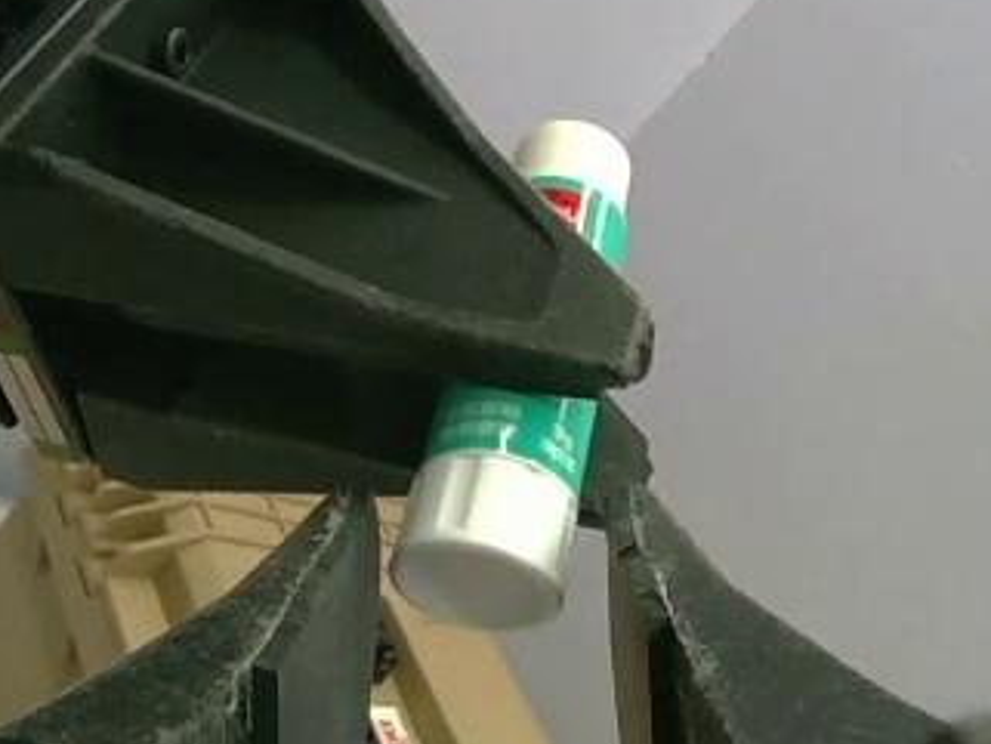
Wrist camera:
(1) Fingertips: closer than 0.009 m to the glue stick seen at <492, 504>?
A) No
B) Yes
Solution: A)
